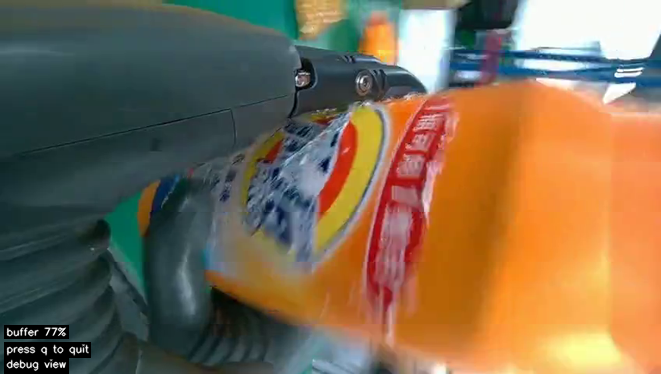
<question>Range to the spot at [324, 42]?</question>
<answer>510mm</answer>
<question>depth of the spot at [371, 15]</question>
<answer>629mm</answer>
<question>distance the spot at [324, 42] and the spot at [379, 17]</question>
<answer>207mm</answer>
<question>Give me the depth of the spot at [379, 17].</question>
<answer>651mm</answer>
